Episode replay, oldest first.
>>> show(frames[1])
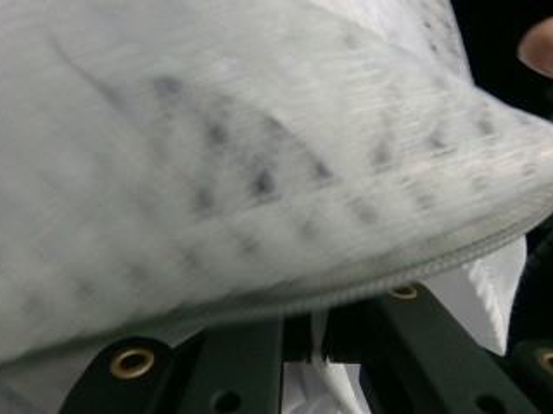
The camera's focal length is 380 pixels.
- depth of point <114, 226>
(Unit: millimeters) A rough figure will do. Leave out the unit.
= 73
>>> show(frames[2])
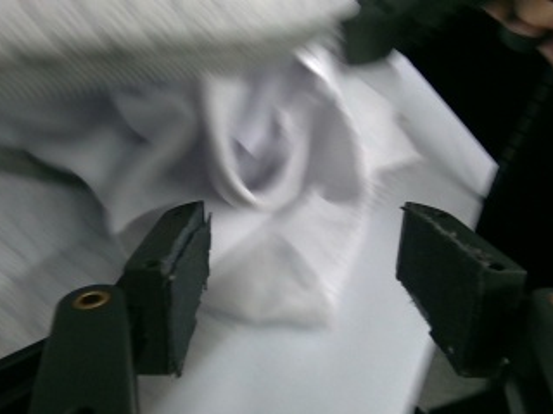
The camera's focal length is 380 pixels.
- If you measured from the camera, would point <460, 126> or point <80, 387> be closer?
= point <80, 387>
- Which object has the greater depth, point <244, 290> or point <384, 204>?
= point <384, 204>
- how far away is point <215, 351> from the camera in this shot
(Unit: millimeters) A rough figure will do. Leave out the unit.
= 123
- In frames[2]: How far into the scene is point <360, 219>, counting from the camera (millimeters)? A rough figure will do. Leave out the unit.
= 197
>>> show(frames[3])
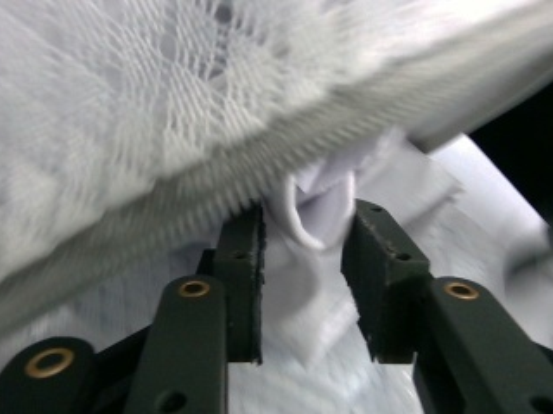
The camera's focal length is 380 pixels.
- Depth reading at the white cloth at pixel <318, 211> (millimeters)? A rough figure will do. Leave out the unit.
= 101
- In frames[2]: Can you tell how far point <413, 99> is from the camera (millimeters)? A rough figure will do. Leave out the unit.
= 321
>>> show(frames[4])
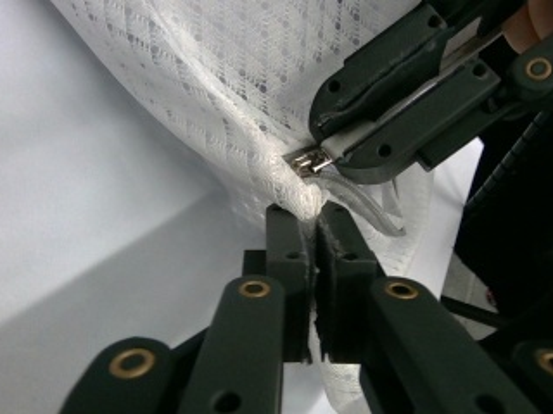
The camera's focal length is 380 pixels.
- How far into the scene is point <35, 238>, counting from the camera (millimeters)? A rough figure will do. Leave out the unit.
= 99
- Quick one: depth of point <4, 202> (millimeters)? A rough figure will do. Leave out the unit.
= 98
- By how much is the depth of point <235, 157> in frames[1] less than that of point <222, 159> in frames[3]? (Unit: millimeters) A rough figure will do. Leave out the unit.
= 20
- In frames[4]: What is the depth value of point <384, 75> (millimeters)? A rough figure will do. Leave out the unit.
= 114
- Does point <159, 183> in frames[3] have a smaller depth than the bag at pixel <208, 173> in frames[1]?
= No.
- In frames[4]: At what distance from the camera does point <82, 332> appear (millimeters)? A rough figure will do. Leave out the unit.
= 96
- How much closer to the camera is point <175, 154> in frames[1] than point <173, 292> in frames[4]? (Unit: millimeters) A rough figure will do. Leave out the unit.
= 43
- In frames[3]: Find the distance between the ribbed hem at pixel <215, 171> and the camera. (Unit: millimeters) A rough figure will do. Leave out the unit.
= 91
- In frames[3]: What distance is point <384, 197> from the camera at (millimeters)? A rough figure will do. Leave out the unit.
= 198
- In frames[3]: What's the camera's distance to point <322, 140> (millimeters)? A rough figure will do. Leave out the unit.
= 88
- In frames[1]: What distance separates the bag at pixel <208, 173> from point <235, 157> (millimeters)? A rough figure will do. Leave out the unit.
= 6
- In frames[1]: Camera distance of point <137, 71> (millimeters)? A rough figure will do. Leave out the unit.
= 76
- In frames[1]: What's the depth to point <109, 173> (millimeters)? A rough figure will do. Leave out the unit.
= 74
